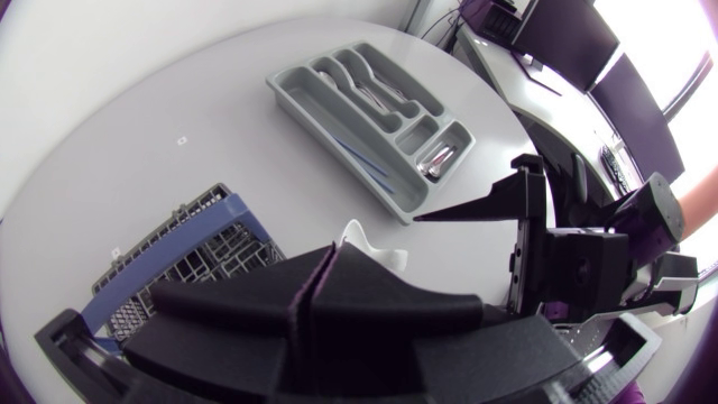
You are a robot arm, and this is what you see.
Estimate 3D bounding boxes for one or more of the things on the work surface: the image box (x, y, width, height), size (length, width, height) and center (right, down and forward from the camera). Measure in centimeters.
gray cutlery tray: [266, 43, 210, 181]; [36.2, 30.1, 5.8]; [3.9, -17.1, 46.7] cm

